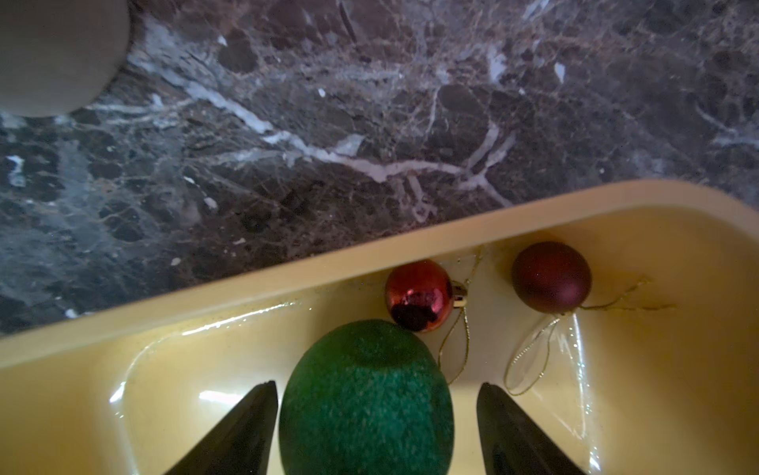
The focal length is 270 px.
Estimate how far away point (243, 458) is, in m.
0.072
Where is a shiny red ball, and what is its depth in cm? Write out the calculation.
Pixel: (419, 293)
Endpoints: (386, 300), (453, 292)
Size in the image = sqrt((453 - 386)^2 + (300 - 292)^2) = 67 px
True size ≈ 2.6 cm
Distance from the camera = focal length * true size / size in the image = 270 * 2.6 / 67 = 10.5 cm
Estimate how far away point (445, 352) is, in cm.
12.1
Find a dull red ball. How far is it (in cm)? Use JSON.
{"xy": [550, 276], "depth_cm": 10.2}
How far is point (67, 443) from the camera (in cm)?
9.3
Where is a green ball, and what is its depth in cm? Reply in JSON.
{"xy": [365, 403], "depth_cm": 7.2}
